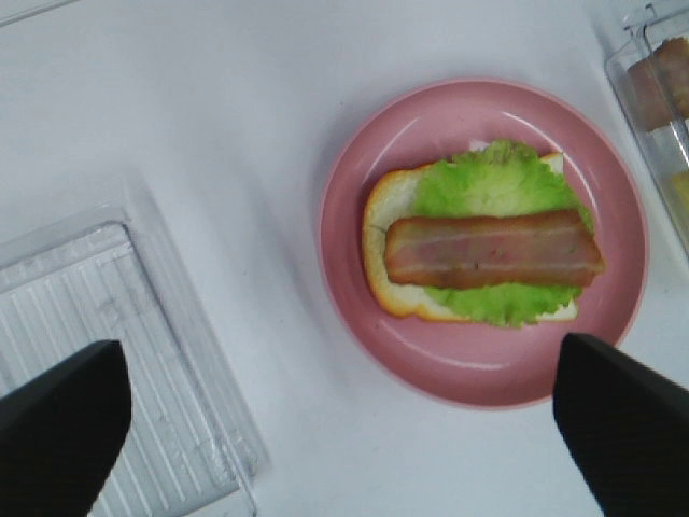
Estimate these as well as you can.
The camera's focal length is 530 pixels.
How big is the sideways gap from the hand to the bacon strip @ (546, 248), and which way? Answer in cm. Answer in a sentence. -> Relative to the jaws, the side-to-side position of the bacon strip @ (546, 248) is 12.9 cm right.
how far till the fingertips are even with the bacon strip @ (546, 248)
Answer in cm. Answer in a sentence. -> The gripper's remaining advance to be level with the bacon strip @ (546, 248) is 20.3 cm.
